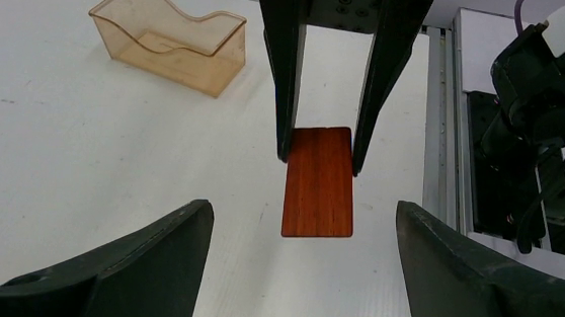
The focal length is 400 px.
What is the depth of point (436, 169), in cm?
44.1
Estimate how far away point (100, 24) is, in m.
0.45
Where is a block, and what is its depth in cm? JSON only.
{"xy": [318, 180], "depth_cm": 17.9}
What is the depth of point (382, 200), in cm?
40.9
